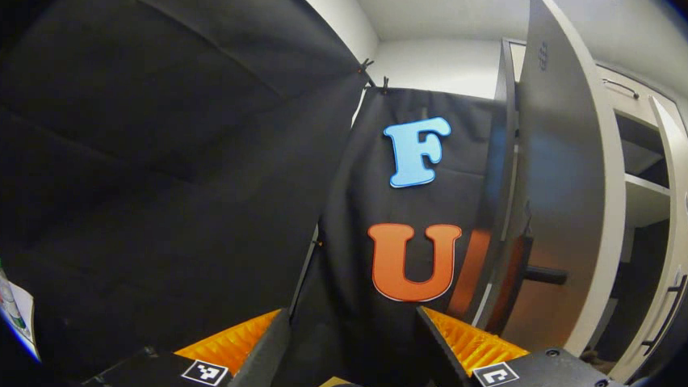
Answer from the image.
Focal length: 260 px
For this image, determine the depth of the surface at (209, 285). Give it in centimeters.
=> 57.2 cm
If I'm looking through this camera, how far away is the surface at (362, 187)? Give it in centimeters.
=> 96.1 cm
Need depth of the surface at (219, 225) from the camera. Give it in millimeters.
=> 600 mm
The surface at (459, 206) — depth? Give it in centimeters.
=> 84.2 cm
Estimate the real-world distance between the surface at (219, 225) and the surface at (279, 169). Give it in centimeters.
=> 26.5 cm
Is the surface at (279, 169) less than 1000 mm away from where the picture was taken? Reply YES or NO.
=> YES
